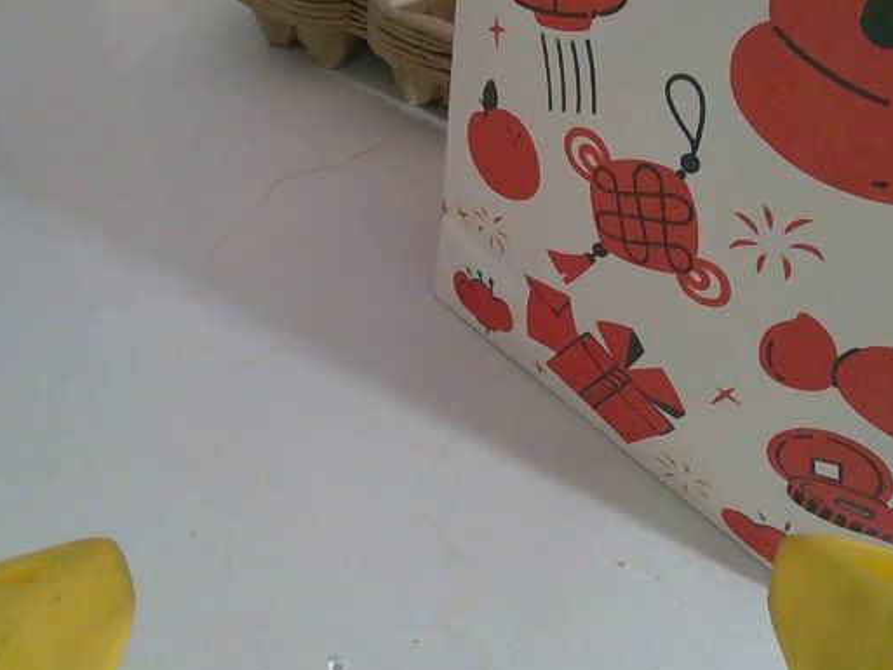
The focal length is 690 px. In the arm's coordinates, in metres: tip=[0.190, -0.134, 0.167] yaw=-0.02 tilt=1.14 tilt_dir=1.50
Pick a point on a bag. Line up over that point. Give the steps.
Bag: pixel (718, 223)
Spot straight below the gripper: below the picture
Error right in the picture: about 0.075 m
Error up in the picture: about 0.102 m
Picture right, in the arm's axes = (cos(yaw), sin(yaw)) = (cos(-0.02), sin(-0.02)) = (1.000, -0.020)
Picture up, in the arm's axes = (-sin(yaw), cos(yaw)) = (0.020, 1.000)
Move = error right * picture right + error up * picture up = 0.075 * (1.000, -0.020) + 0.102 * (0.020, 1.000) = (0.077, 0.100) m
New position = tip + move = (0.190, -0.134) + (0.077, 0.100) = (0.267, -0.034) m
Length of the move = sqrt(0.077^2 + 0.100^2) = 0.126 m
Lined up to begin with (within 0.02 m)? 0.126 >= 0.02, so no
